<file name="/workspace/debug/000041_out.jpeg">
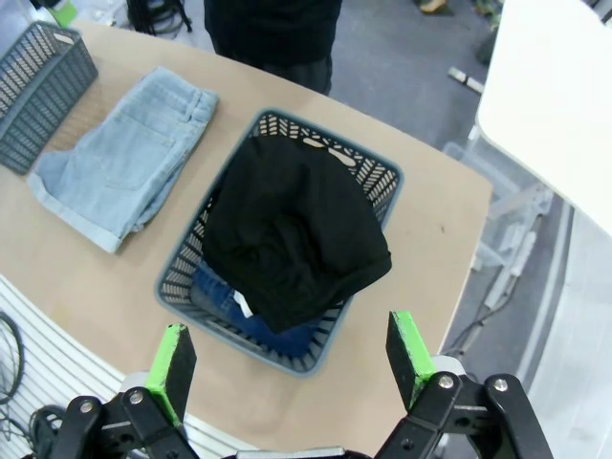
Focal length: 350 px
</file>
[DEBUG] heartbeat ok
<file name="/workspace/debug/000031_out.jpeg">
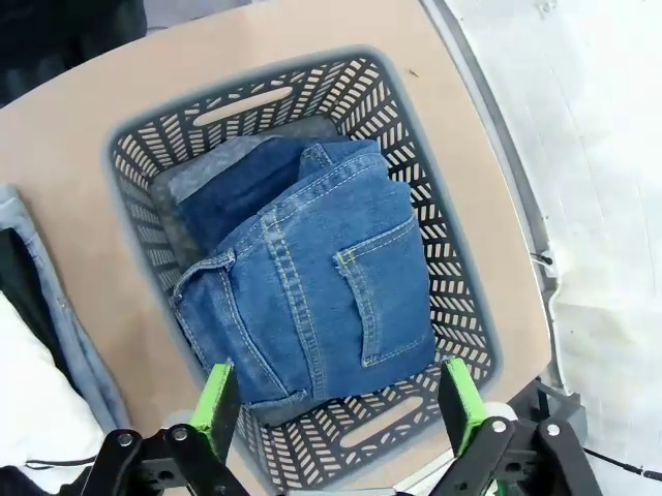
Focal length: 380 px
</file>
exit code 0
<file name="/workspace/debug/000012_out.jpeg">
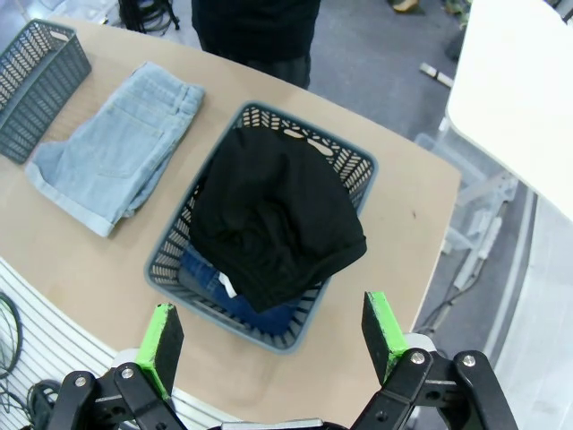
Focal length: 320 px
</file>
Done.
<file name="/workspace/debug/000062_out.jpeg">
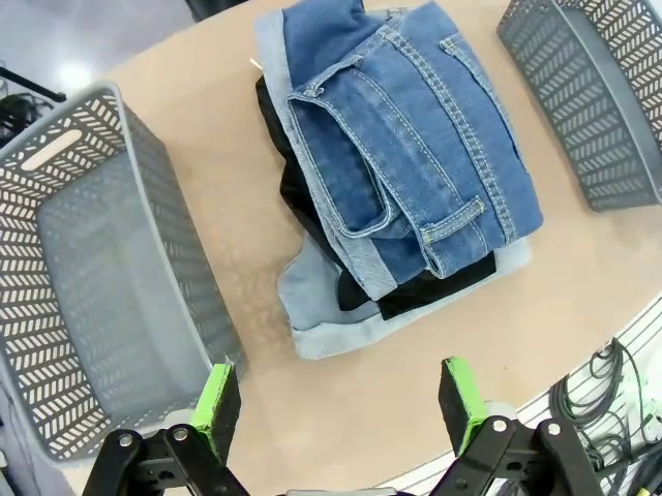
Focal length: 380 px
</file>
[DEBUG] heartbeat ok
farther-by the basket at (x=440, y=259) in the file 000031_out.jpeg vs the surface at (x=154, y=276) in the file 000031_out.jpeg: 9.9 centimetres.
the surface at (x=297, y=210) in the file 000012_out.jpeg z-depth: 37.7 centimetres.
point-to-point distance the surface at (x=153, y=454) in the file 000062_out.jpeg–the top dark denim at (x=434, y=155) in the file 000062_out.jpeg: 25.3 centimetres.
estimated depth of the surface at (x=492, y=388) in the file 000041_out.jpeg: 8.4 centimetres.
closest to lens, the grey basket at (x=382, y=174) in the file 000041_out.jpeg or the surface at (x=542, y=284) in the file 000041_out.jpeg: The grey basket at (x=382, y=174) in the file 000041_out.jpeg.
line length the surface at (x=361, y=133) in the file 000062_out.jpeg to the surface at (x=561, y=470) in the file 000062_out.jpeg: 23.2 centimetres.
